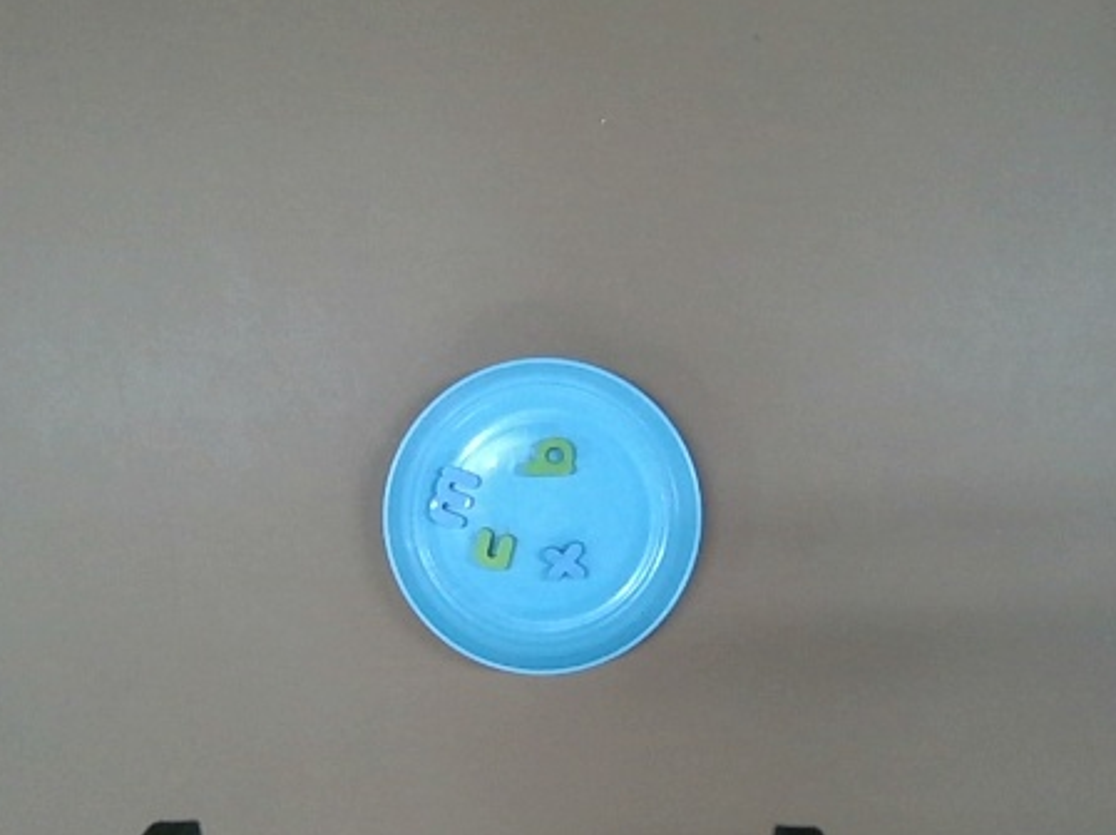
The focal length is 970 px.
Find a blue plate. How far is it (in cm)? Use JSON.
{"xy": [543, 488], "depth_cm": 62.3}
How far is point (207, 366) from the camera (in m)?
0.618
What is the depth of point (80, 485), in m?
0.623
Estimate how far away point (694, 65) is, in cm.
60.9
